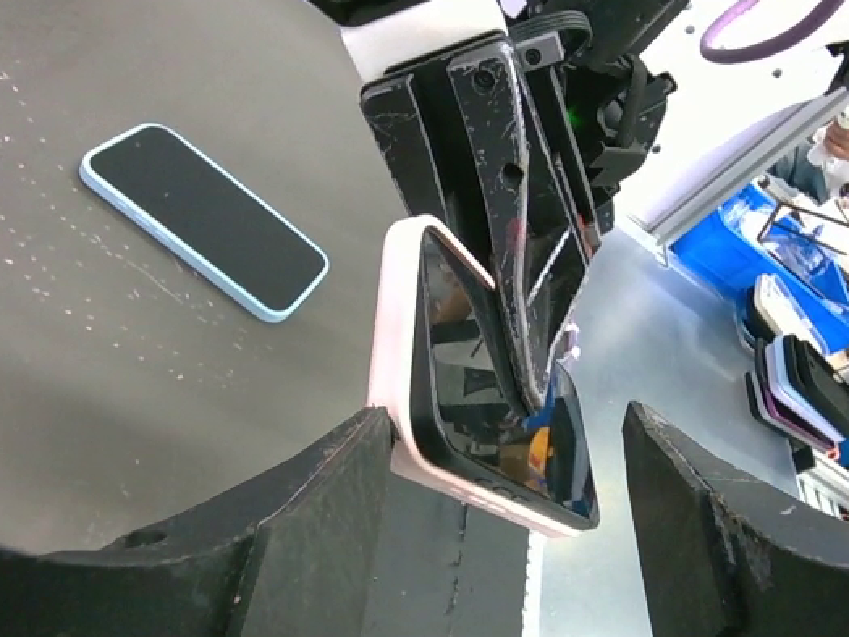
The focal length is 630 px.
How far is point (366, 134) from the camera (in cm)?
58.3
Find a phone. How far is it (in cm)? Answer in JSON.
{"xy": [147, 172], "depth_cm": 39.4}
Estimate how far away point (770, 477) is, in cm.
72.1
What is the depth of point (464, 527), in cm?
41.5
